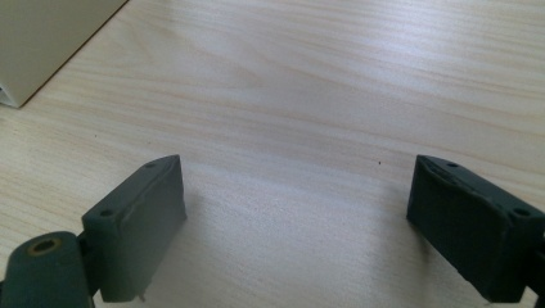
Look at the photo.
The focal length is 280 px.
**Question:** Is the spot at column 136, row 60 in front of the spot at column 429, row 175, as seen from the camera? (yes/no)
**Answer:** no

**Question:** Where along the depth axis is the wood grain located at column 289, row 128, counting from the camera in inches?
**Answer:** 6.1 inches

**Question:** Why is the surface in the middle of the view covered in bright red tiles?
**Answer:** It isn't; it's pale with wood grain.

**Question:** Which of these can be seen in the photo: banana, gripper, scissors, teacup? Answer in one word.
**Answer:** Gripper

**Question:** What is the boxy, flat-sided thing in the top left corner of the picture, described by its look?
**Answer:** A beige or grey box-like object

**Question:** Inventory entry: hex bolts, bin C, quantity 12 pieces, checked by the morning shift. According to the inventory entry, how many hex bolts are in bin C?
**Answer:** There are 12 pieces of hex bolts in bin C.

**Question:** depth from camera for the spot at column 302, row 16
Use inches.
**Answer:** 8.0 inches

